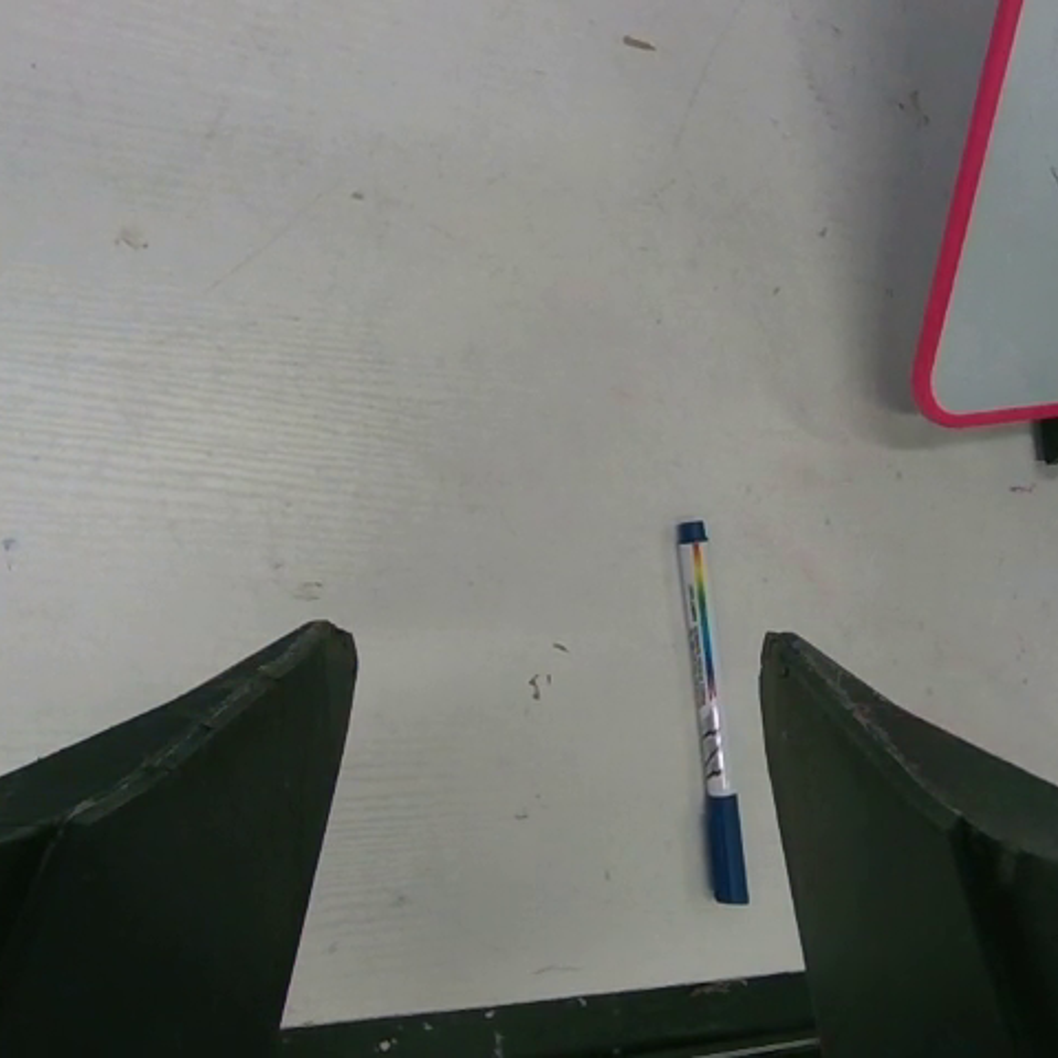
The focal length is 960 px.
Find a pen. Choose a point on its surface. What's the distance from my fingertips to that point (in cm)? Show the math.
Where the fingertips would meet: at (550, 649), depth: about 14.9 cm
Pen: at (708, 706), depth: about 35.1 cm
Forward = object depth - fingertip depth = 35.1 - 14.9 = 20.2 cm
Right of the fingertips: about 5.1 cm
Down from the fingertips: about 4.4 cm
Distance = sqrt(forward^2 + right^2 + down^2) = sqrt(20.2^2 + 5.1^2 + 4.4^2) = 21.3 cm
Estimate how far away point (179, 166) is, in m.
0.295
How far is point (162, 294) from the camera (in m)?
0.292
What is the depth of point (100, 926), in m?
0.076
